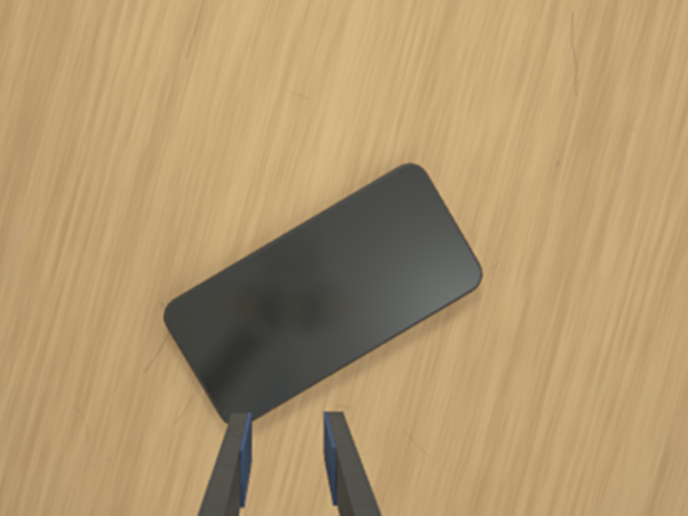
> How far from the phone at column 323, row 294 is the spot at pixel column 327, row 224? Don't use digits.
three centimetres
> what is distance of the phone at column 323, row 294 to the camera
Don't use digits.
twenty-four centimetres
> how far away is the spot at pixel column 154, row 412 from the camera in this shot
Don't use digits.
twenty-four centimetres
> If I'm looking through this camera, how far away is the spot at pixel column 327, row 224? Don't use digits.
twenty-four centimetres
